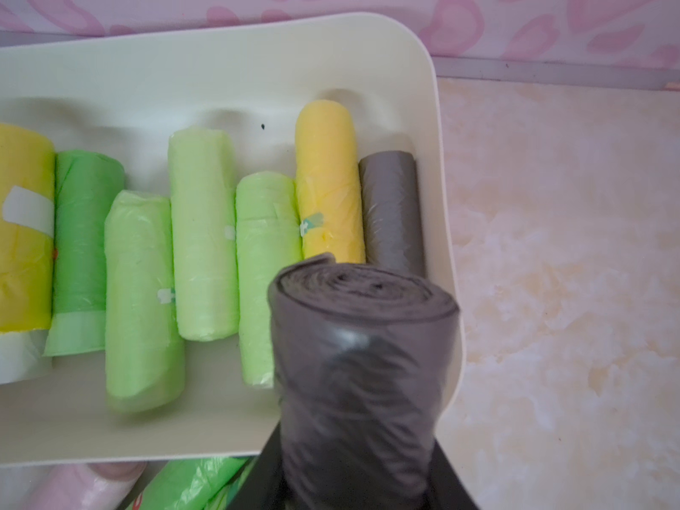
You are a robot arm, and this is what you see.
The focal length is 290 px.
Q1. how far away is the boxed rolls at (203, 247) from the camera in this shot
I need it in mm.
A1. 207 mm

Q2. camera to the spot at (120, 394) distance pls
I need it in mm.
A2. 193 mm

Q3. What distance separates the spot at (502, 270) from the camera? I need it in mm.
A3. 244 mm

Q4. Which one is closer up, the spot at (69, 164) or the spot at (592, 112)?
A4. The spot at (69, 164)

